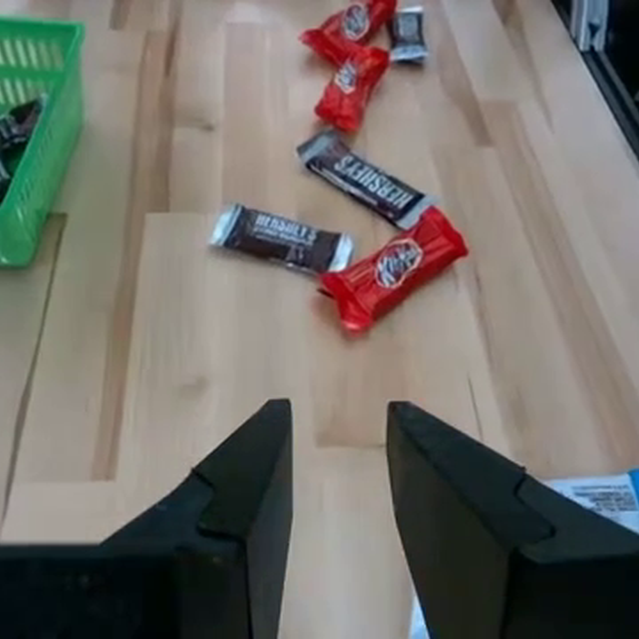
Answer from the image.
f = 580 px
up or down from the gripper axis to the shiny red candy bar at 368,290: Down.
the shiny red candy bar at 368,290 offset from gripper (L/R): 2.9 centimetres right.
